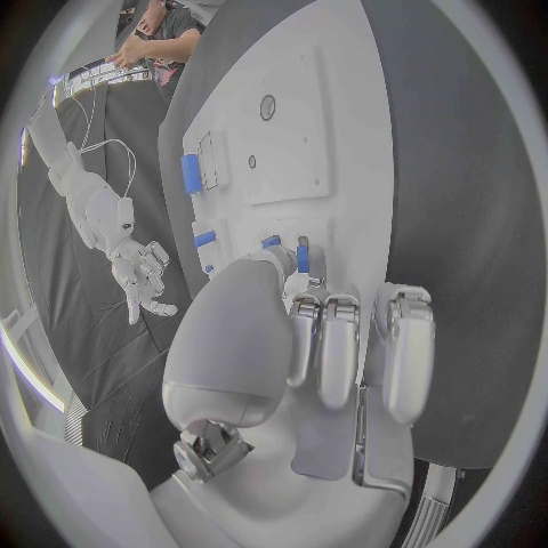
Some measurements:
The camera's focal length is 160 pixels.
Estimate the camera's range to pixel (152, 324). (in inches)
31.8
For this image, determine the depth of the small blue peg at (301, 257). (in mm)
137
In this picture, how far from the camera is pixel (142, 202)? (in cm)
86.1
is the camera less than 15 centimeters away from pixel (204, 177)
nope
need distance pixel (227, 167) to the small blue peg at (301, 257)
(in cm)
16.1
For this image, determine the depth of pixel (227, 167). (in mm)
201
